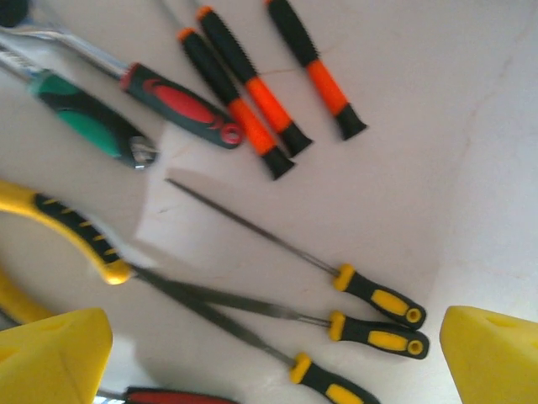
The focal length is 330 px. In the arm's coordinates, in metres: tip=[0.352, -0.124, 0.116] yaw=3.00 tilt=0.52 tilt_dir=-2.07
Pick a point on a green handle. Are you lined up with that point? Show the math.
Green handle: pixel (97, 122)
Spot straight below the gripper: (241, 269)
Offset right in the picture ~ -0.072 m
Offset up in the picture ~ 0.078 m
Picture right, in the arm's axes = (cos(yaw), sin(yaw)) = (cos(3.00), sin(3.00)) = (-0.990, 0.141)
Picture up, in the arm's axes = (-sin(yaw), cos(yaw)) = (-0.141, -0.990)
Move = offset right * picture right + offset up * picture up = -0.072 * (-0.990, 0.141) + 0.078 * (-0.141, -0.990) = (0.060, -0.087) m
New position = tip + move = (0.352, -0.124) + (0.060, -0.087) = (0.412, -0.211) m
Length of the move = sqrt(0.060**2 + (-0.087)**2) = 0.106 m
Lined up (within 0.02 m)? 0.106 >= 0.02, so no
